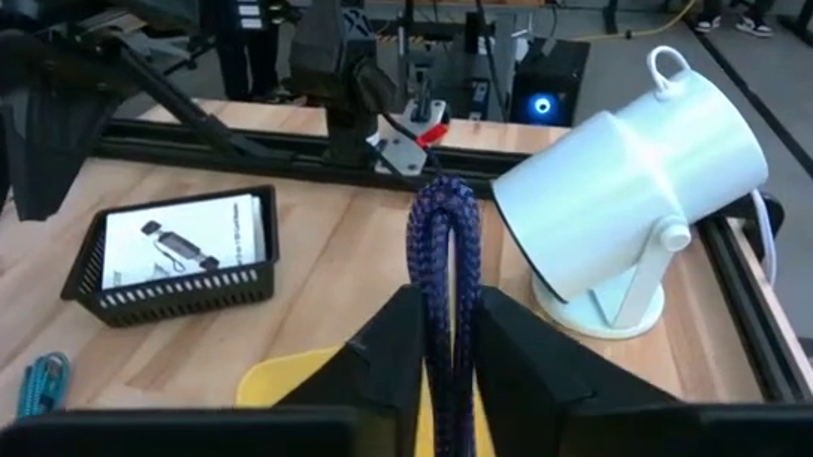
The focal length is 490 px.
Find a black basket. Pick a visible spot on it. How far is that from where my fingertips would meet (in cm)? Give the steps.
Where the fingertips would meet: pixel (456, 309), depth ≈ 10.9 cm
Black basket: pixel (132, 305), depth ≈ 36.8 cm
Forward = object depth − fingertip depth = 36.8 − 10.9 = 25.9 cm
Right of the fingertips ≈ -22.1 cm
Down from the fingertips ≈ 4.1 cm
Straight-line distance = √(forward² + right² + down²) = √(25.9² + (-22.1)² + 4.1²) = 34.3 cm
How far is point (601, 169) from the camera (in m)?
0.307
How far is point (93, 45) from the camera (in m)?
0.220
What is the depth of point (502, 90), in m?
1.715
